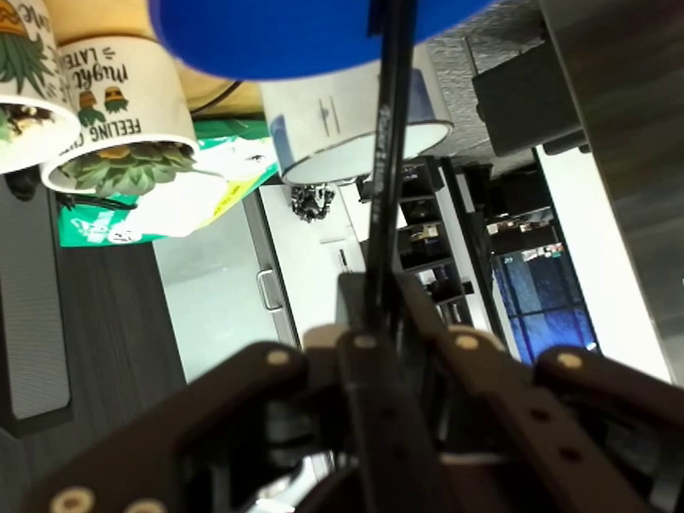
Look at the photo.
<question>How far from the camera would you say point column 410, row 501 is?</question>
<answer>Roughly 0.08 m</answer>
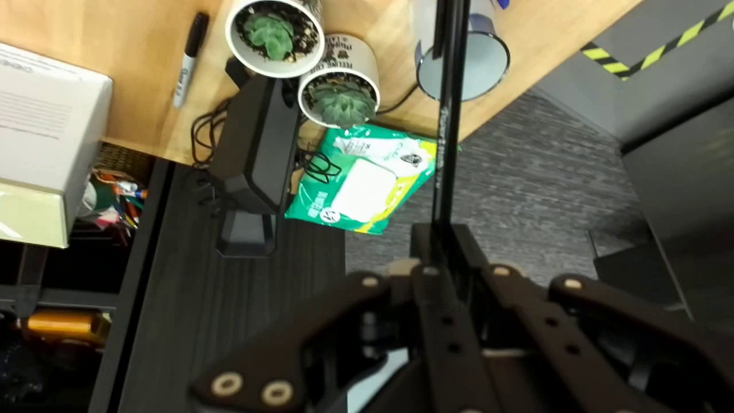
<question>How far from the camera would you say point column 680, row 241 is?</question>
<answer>Roughly 2.23 m</answer>
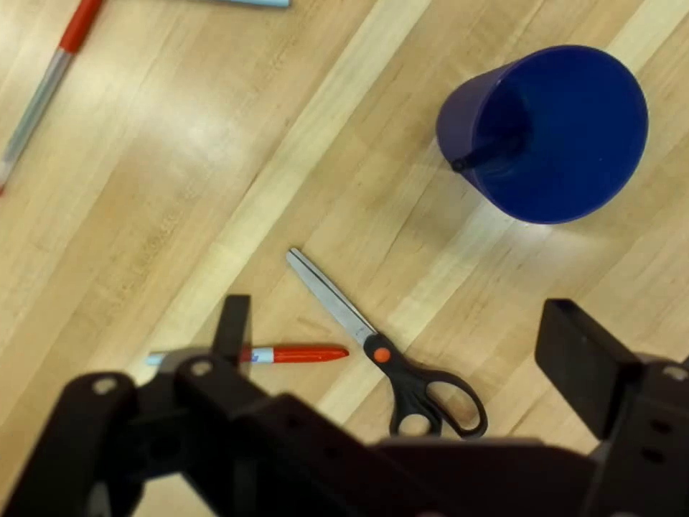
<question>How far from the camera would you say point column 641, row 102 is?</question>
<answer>Roughly 0.25 m</answer>
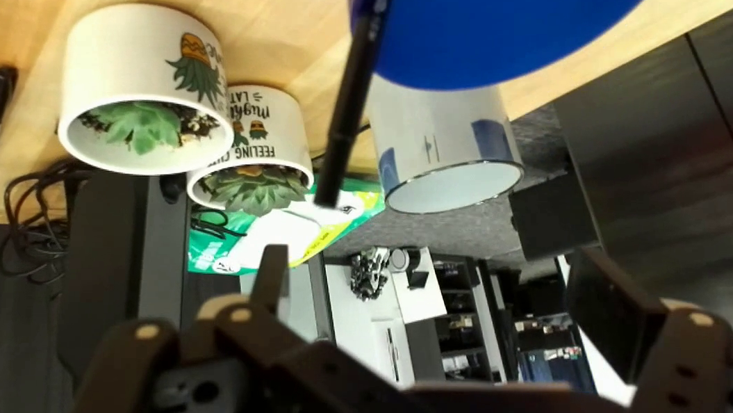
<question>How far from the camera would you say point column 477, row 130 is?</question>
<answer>Roughly 0.24 m</answer>
